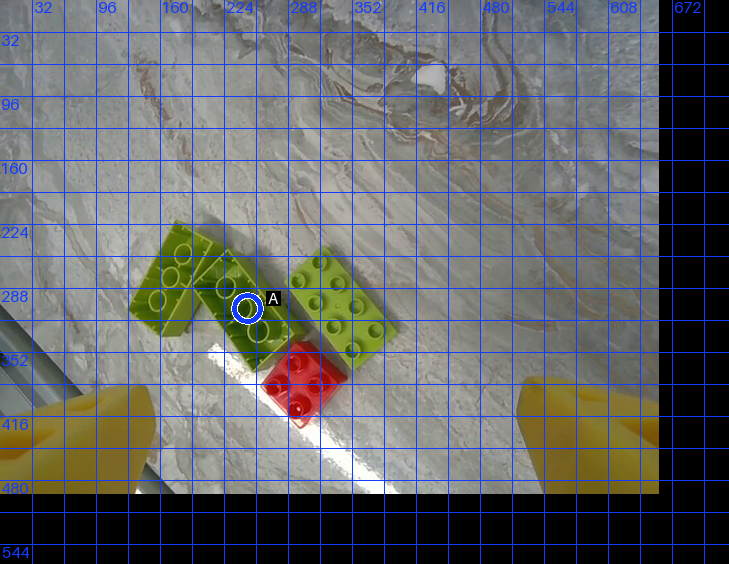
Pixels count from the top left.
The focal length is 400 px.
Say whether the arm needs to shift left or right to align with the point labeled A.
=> left
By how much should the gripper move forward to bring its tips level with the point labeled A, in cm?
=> 12.5
